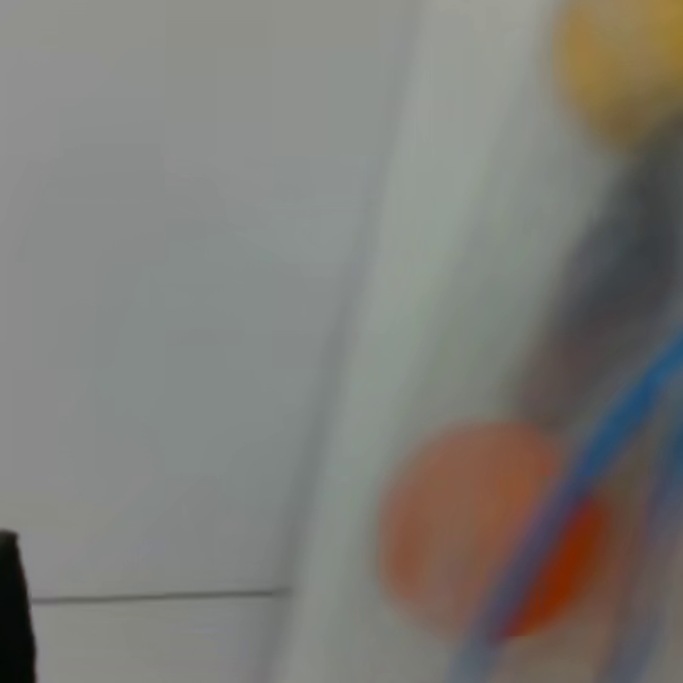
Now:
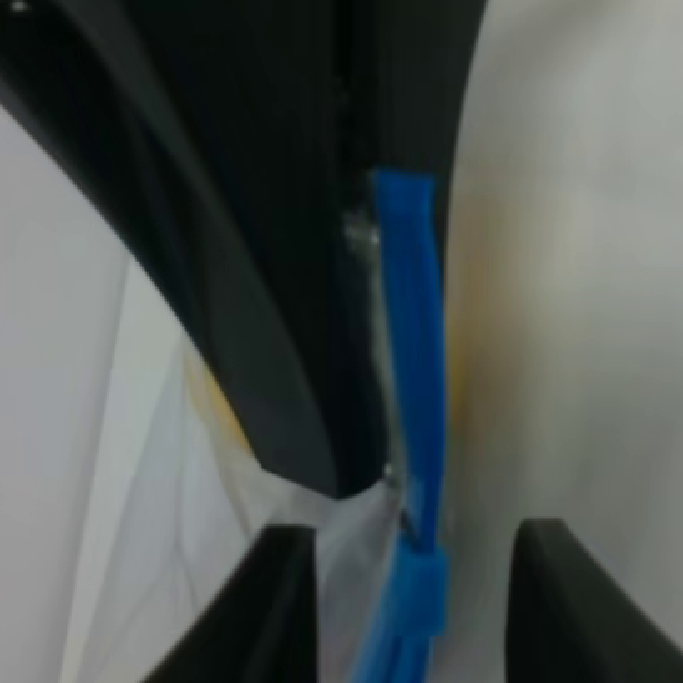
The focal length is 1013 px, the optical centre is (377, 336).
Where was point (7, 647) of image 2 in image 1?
[293, 408]
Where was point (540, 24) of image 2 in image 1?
out of view
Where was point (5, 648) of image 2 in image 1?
[292, 409]
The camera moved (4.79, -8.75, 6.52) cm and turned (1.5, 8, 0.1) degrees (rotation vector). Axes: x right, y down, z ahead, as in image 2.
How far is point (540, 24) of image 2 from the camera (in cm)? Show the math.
Same point in image 1: out of view, so can't triangulate
Depth by eye ≈ 27.0 cm
